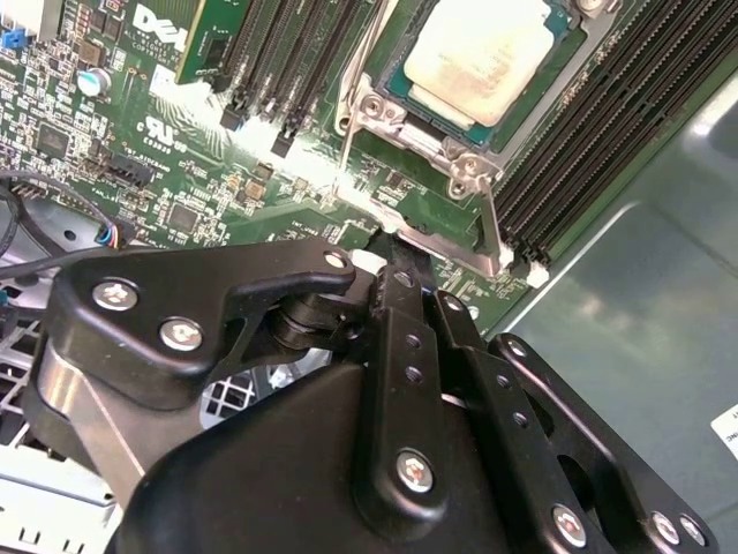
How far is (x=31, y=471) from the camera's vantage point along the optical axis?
0.601ft

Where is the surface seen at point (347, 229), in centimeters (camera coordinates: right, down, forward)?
(-0.9, -2.1, 21.0)

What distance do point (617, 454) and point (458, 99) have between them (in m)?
0.129

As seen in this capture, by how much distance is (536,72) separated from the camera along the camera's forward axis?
0.557 ft

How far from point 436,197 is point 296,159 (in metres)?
0.062

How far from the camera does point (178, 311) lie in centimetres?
7.4

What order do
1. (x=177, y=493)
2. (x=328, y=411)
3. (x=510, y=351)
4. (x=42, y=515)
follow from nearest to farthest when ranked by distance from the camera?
1. (x=177, y=493)
2. (x=328, y=411)
3. (x=510, y=351)
4. (x=42, y=515)

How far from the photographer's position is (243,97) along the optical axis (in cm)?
16.6

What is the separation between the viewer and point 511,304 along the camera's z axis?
0.234 metres

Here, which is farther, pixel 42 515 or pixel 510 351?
pixel 42 515

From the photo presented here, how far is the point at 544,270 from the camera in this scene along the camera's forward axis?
0.669ft

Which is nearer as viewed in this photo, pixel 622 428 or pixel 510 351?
pixel 510 351

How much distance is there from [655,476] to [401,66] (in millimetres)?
145

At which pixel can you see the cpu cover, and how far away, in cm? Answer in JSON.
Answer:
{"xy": [403, 120], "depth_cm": 17.8}

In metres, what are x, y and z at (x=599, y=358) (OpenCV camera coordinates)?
(0.090, 0.032, 0.176)

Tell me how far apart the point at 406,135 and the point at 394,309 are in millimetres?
100

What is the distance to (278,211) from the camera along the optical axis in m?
0.205

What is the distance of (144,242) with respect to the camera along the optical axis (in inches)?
8.41
